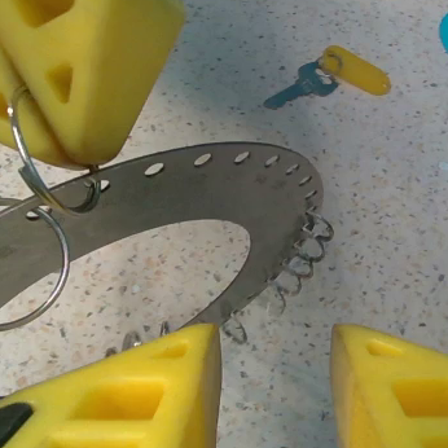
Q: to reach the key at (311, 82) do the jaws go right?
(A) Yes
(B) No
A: (A) Yes
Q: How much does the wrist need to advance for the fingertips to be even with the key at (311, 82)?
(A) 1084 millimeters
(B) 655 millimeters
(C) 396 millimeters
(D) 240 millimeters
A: (D) 240 millimeters
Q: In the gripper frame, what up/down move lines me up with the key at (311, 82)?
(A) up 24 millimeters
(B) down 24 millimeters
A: (B) down 24 millimeters
